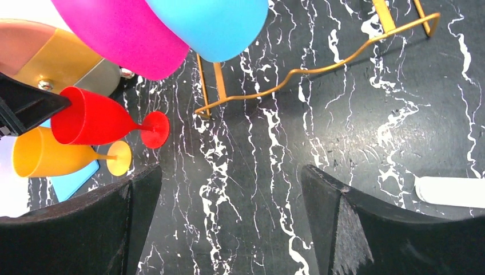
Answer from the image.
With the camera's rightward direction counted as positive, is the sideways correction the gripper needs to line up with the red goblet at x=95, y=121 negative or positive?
negative
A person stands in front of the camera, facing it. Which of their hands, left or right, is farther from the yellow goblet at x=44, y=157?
left
